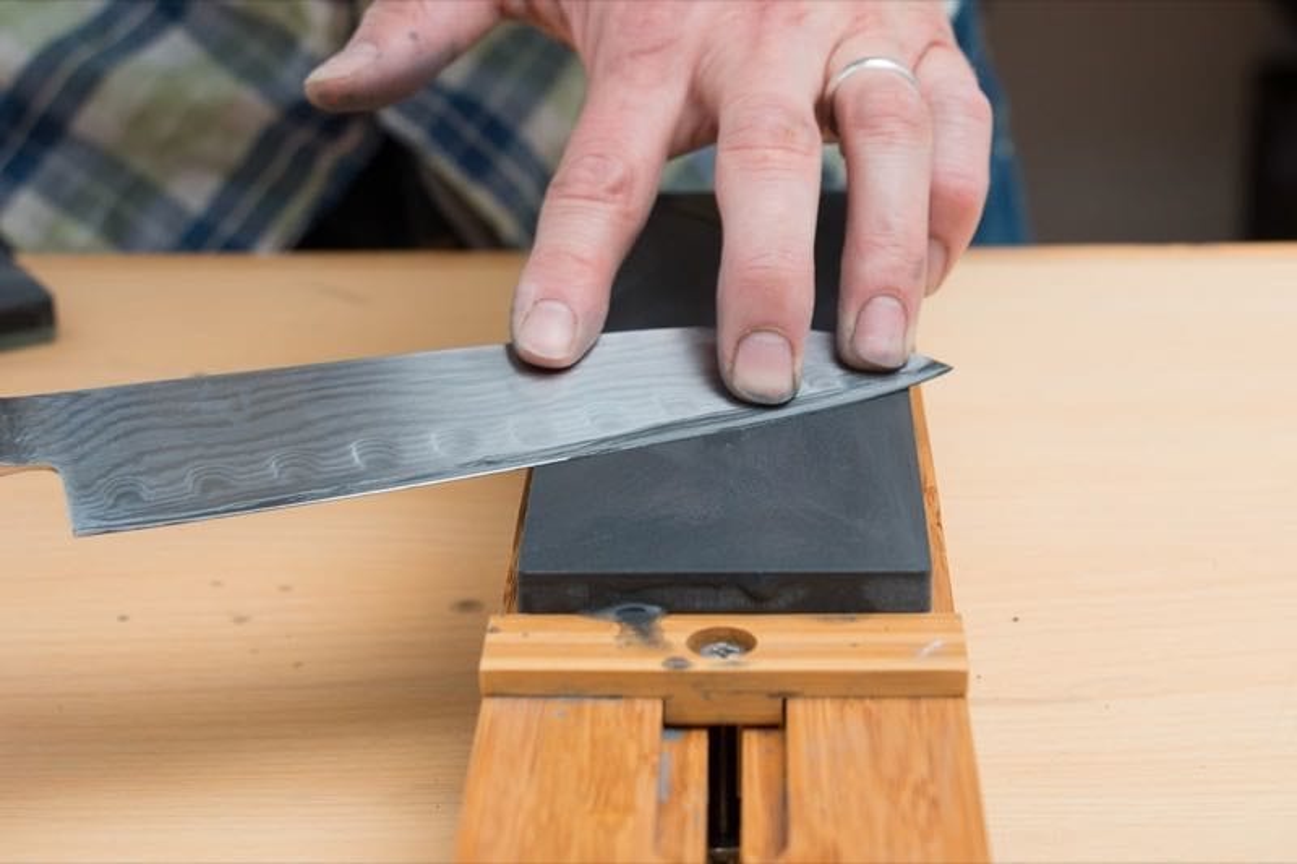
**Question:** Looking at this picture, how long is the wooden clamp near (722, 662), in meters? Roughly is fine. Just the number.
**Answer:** 0.08

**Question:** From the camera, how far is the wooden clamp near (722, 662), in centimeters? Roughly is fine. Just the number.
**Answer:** 37

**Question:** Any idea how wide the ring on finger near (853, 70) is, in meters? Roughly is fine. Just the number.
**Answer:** 0.02

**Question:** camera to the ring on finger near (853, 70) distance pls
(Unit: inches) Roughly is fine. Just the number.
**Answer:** 20

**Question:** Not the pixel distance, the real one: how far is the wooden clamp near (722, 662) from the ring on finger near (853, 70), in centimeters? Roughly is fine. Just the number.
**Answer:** 18

